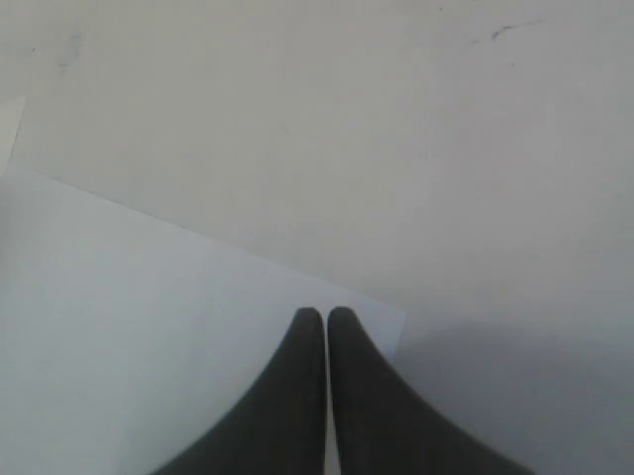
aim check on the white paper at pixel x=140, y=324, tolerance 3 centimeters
No
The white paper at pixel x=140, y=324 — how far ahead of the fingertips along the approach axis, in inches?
1.7
